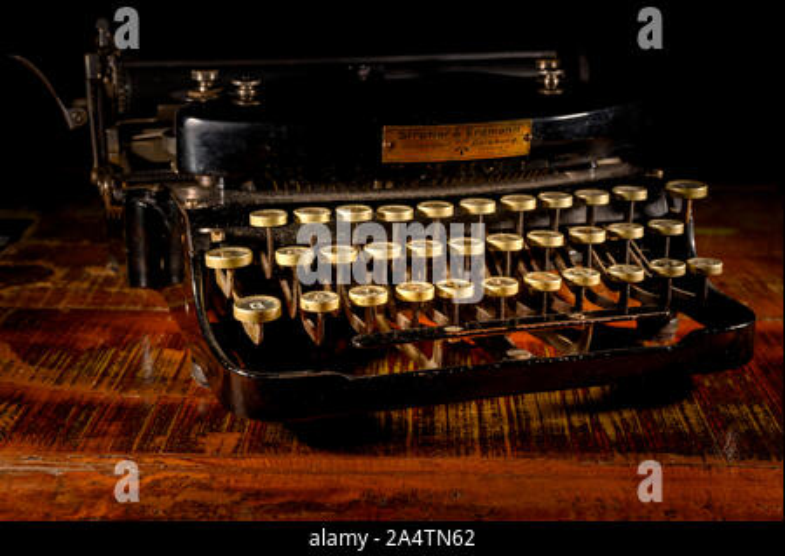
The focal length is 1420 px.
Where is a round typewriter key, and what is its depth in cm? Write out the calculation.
Pixel: (267, 223)
Endpoints: (267, 278), (269, 210)
Size in pixels = √((269 − 267)² + (278 − 210)²) = 68 px
Real size ≈ 2.9 cm
Depth = focal length × real size / size in pixels = 1420 × 2.9 / 68 = 60.6 cm
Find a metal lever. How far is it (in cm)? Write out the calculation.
Pixel: (67, 112)
Endpoints: (14, 54), (82, 124)
Size in pixels = √((82 − 14)² + (124 − 54)²) = 98 px
Real size ≈ 4.7 cm
Depth = focal length × real size / size in pixels = 1420 × 4.7 / 98 = 68.1 cm
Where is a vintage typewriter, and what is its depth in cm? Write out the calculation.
Pixel: (405, 227)
Endpoints: (96, 175), (750, 316)
Size in pixels = √((750 − 96)² + (316 − 175)²) = 669 px
Real size ≈ 30.4 cm
Depth = focal length × real size / size in pixels = 1420 × 30.4 / 669 = 64.5 cm
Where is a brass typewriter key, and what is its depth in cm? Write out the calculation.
Pixel: (292, 265)
Endpoints: (290, 316), (295, 246)
Size in pixels = √((295 − 290)² + (316 − 246)²) = 70 px
Real size ≈ 3.0 cm
Depth = focal length × real size / size in pixels = 1420 × 3.0 / 70 = 60.9 cm
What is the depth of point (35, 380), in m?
0.634
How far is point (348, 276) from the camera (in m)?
0.640
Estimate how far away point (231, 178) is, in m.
0.631
